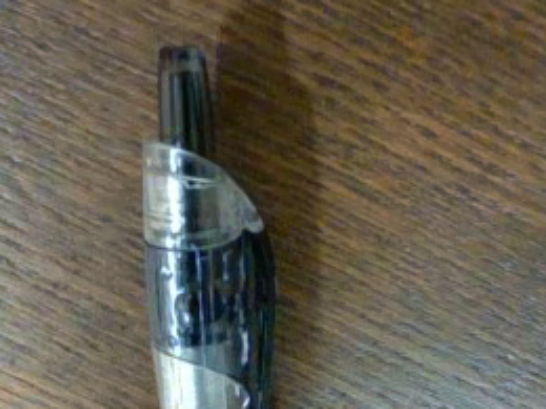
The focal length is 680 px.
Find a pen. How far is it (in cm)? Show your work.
Position in the image: (211, 256)
Endpoints: (152, 347), (272, 343)
Span in the image = √((272 - 152)² + (347 - 343)²) = 120 px
Actual span ≈ 1.5 cm
Depth = focal length · actual span / span in the image = 680 · 1.5 / 120 = 8.5 cm
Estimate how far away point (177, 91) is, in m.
0.075
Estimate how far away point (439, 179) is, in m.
0.078
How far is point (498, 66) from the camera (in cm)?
7.3
